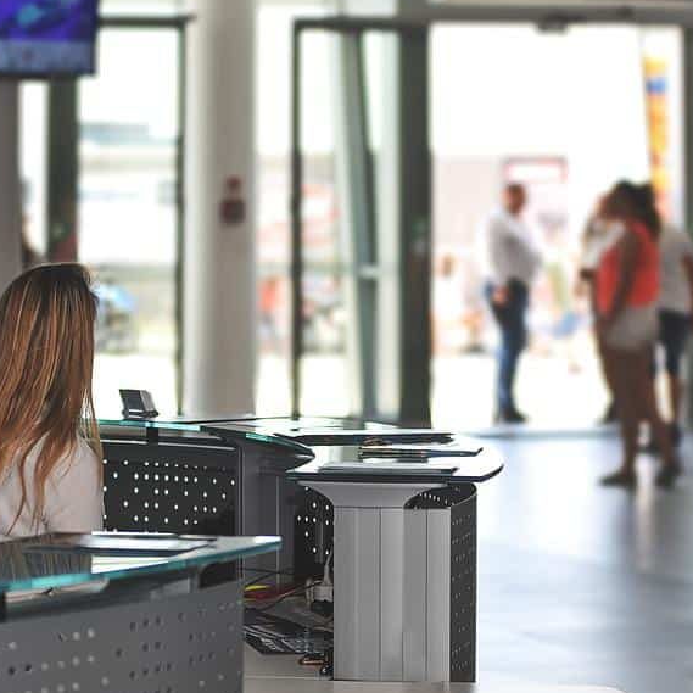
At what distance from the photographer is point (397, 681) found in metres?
5.97

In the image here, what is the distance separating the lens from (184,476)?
331 inches

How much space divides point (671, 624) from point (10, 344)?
6.45 meters

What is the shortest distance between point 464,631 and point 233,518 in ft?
6.12

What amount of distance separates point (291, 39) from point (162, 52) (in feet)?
3.39

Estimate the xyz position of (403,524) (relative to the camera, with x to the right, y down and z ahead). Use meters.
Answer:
(0.10, 0.32, 6.02)

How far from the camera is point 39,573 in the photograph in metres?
4.53

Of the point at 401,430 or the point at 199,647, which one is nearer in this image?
the point at 199,647

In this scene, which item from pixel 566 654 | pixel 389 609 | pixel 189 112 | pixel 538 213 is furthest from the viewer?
pixel 538 213

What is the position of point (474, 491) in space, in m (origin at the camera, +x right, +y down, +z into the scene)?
(0.25, 0.29, 6.63)

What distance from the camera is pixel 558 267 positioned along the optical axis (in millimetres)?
29595

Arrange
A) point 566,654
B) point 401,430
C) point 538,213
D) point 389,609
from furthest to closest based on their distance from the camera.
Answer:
point 538,213, point 566,654, point 401,430, point 389,609

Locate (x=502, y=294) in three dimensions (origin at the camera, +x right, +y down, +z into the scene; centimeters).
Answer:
(120, -40, 2582)

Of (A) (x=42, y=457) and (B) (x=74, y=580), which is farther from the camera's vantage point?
(A) (x=42, y=457)

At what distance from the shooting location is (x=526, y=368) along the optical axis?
29.1 metres

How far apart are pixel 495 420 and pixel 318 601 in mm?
19434

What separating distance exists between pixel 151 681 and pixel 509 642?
271 inches

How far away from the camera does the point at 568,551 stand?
50.5 ft

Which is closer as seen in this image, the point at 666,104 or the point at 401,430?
the point at 401,430

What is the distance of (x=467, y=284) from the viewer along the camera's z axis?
2832cm

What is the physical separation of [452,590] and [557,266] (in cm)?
2363

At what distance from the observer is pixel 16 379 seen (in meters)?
6.25

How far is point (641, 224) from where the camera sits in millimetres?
19345
